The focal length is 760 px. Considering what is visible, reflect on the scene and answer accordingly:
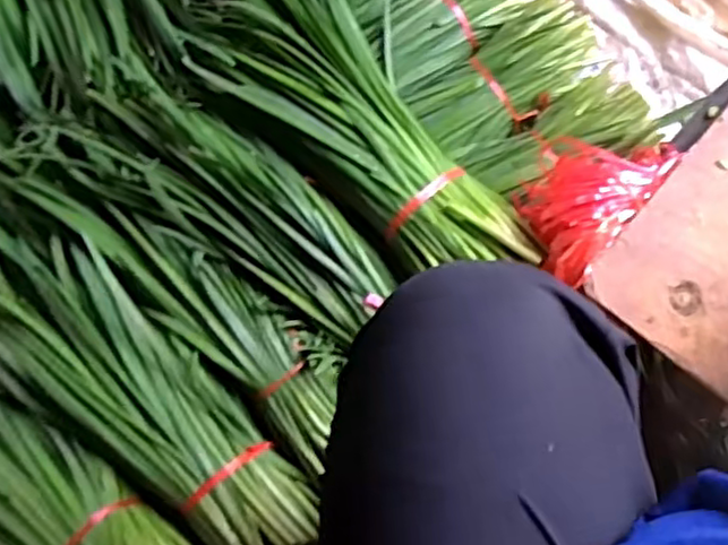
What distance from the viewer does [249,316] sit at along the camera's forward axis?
0.651 metres

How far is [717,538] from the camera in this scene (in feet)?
0.980

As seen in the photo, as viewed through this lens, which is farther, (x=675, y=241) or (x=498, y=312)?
(x=675, y=241)

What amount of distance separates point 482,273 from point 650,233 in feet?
0.826

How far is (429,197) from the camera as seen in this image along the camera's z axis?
611 mm

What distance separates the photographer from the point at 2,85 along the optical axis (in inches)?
28.21

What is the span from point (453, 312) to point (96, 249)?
0.412 m

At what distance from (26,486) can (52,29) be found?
392 millimetres

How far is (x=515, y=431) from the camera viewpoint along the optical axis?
0.309 m

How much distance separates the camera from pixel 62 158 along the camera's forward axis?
681 millimetres

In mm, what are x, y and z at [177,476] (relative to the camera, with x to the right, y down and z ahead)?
(-135, 153, 606)

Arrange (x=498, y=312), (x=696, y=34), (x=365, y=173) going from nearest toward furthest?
1. (x=498, y=312)
2. (x=365, y=173)
3. (x=696, y=34)

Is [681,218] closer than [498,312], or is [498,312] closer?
[498,312]

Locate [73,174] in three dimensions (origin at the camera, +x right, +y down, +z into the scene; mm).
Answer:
(-235, -83, 675)

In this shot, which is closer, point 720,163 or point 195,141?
point 720,163

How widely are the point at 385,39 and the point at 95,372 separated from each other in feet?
1.252

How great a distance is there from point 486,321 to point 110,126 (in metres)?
0.461

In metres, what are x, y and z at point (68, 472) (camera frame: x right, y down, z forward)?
(-0.219, 0.151, 0.628)

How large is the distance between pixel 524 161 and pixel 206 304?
0.975 feet

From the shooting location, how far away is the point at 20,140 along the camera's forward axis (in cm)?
70.4

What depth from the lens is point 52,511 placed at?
61.8 cm

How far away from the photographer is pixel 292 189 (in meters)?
0.641

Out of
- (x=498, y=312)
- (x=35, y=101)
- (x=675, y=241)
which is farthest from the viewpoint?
(x=35, y=101)
